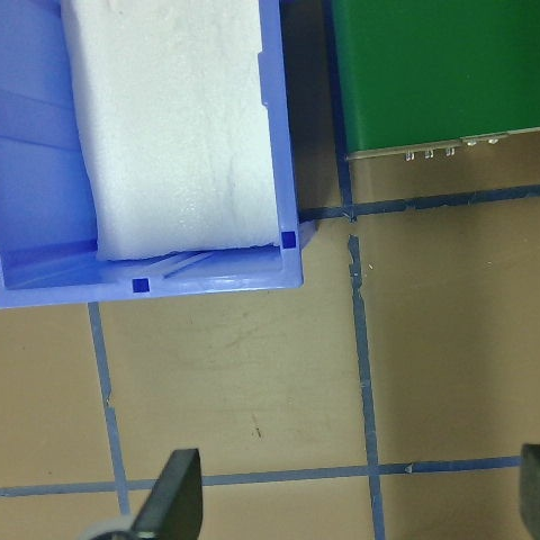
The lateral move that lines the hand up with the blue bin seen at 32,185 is 8.4 inches to the left.
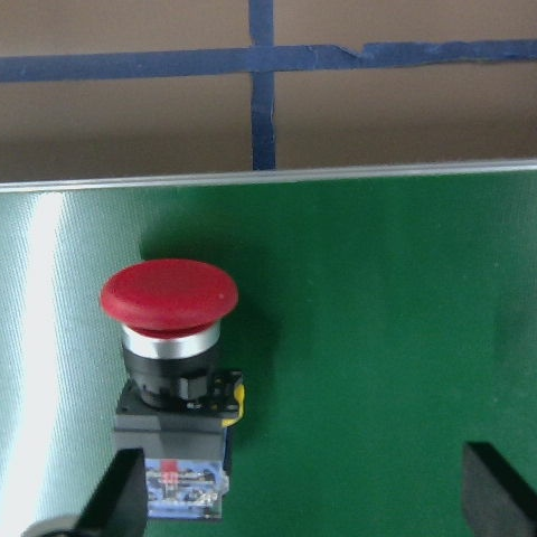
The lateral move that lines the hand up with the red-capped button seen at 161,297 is 1.6 inches to the left.
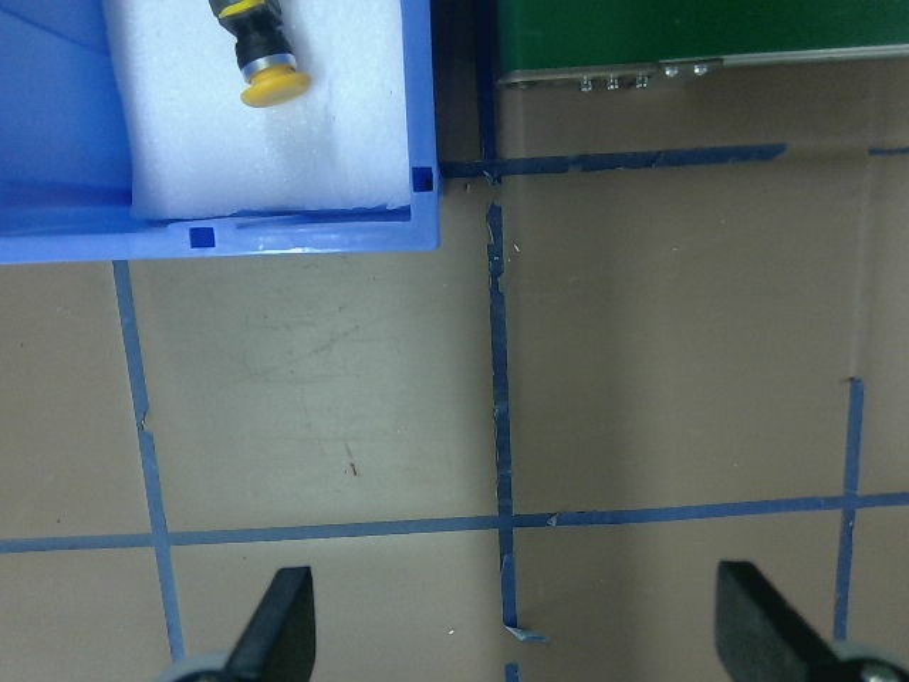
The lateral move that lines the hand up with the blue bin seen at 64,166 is 8.3 inches to the left.
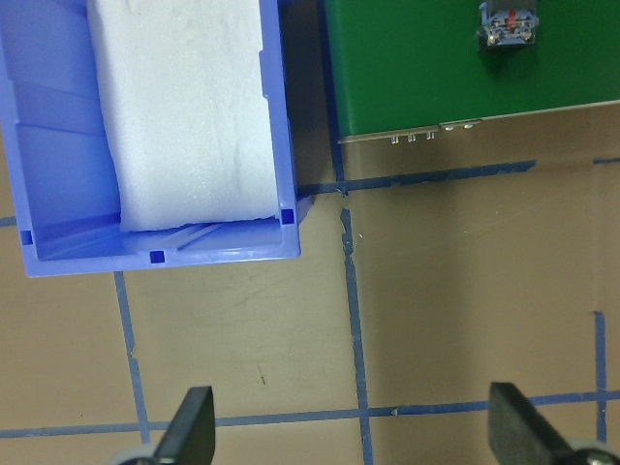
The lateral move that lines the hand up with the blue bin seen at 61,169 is 8.4 inches to the left.
